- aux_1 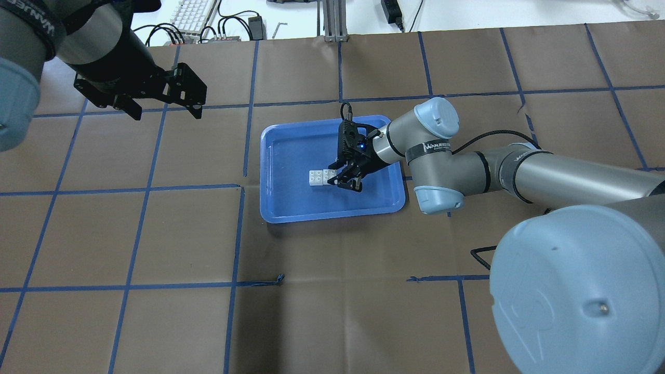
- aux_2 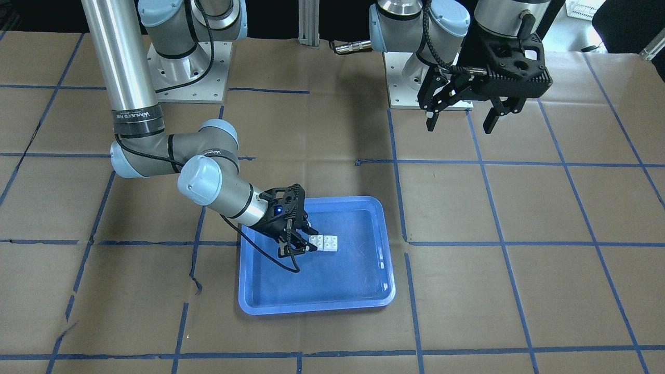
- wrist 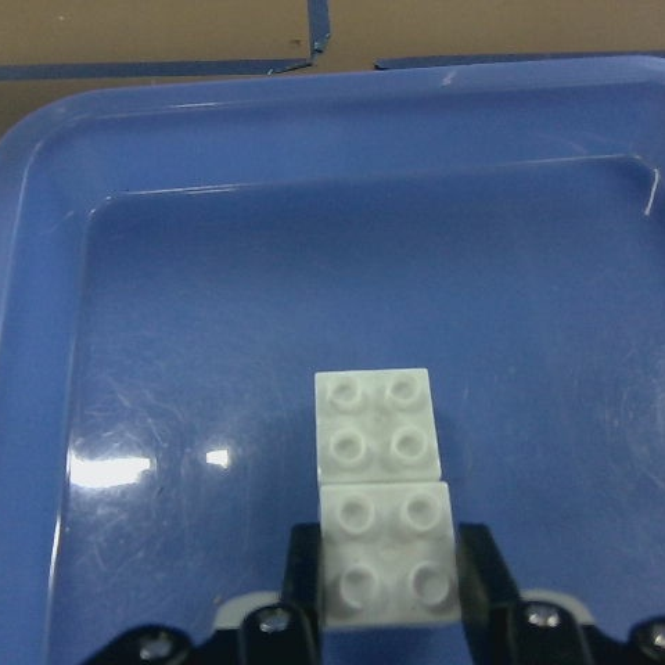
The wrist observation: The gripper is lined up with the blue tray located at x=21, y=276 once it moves eleven centimetres left and seven centimetres up.
